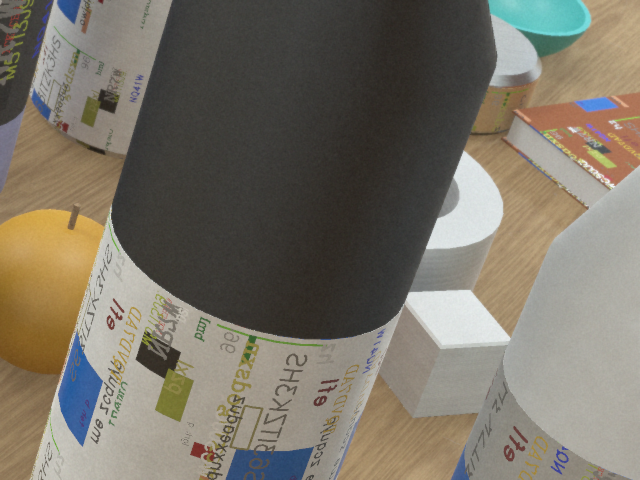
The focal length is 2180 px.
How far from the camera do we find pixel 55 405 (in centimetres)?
64.2

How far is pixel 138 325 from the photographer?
1.957ft

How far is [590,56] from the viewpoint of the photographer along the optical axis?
1203 millimetres

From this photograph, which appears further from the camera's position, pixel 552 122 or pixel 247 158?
pixel 552 122

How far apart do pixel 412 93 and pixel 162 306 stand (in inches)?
3.69

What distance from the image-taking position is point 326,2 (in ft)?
1.786

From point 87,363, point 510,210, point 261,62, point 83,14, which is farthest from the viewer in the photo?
point 510,210

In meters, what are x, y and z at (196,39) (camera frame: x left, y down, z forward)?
(0.032, -0.052, 0.561)

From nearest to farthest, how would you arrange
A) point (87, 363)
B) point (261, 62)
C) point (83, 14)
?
point (261, 62)
point (87, 363)
point (83, 14)

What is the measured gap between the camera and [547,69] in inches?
46.10

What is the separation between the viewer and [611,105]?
1.115m

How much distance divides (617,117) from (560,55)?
0.320ft

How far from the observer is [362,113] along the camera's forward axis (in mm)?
550

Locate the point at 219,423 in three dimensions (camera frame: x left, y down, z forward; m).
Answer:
(0.028, 0.050, 0.599)

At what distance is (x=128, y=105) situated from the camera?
36.75 inches

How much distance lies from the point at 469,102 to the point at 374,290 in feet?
0.193

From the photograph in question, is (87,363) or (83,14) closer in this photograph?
(87,363)

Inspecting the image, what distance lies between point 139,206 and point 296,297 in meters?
0.050

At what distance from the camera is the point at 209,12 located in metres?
0.556

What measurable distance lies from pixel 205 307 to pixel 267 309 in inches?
0.66

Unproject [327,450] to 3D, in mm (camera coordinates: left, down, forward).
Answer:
(-2, 60, 622)

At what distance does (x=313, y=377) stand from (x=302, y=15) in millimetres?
107
